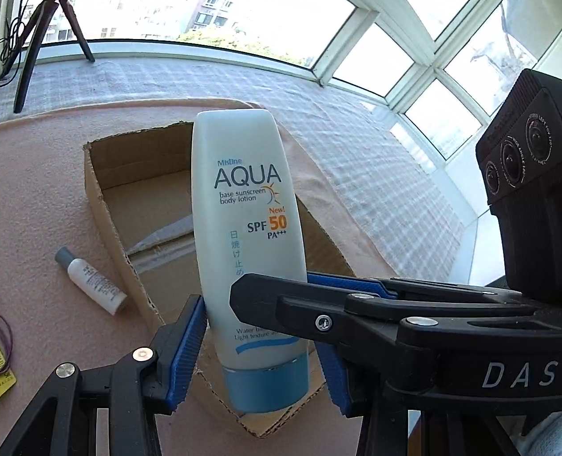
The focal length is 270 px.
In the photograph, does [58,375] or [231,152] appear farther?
[231,152]

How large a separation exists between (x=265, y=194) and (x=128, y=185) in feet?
0.67

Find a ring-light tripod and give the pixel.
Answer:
[37,33]

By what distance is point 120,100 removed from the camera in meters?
0.31

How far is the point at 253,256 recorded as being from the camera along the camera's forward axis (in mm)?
106

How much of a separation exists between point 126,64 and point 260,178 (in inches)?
18.67

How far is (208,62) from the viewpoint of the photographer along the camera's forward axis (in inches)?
20.78

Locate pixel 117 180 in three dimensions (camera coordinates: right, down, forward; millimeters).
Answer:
(-160, -48, 232)

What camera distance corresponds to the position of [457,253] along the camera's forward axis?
66.3 cm

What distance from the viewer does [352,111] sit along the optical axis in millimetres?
826

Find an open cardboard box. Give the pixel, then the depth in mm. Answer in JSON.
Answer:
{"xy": [97, 194], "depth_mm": 159}

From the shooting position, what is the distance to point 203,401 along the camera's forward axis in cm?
16.9

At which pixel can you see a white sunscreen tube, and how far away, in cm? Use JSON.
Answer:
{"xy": [248, 212], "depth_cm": 10.6}

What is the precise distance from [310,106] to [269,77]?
0.13 metres

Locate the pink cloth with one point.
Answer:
(13, 176)

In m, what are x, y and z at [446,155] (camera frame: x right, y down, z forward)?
(0.920, -0.396, 1.272)

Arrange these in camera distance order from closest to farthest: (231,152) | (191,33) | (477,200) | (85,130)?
(231,152)
(85,130)
(191,33)
(477,200)

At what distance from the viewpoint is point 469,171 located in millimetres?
1157

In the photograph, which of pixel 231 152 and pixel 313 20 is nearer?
pixel 231 152

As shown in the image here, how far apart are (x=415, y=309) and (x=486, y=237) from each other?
3.500 ft

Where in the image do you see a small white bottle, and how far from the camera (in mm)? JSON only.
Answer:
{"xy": [91, 281], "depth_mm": 167}

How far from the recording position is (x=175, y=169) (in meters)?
0.28
